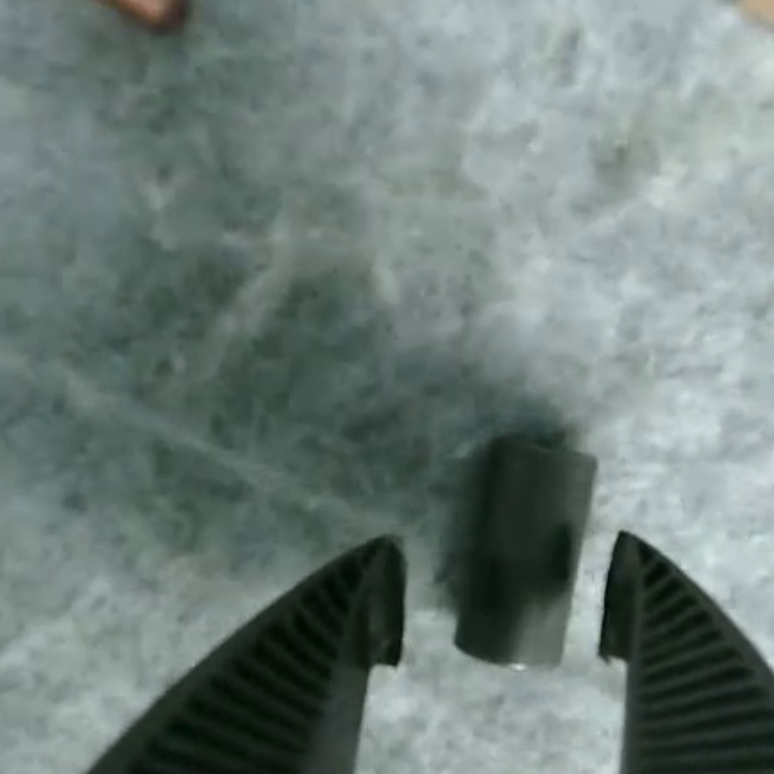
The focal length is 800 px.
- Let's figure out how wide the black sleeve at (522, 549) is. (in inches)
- I'd put it at 0.7 inches.
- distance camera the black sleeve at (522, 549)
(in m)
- That's 0.123 meters.
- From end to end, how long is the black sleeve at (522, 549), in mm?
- Maybe 34 millimeters.
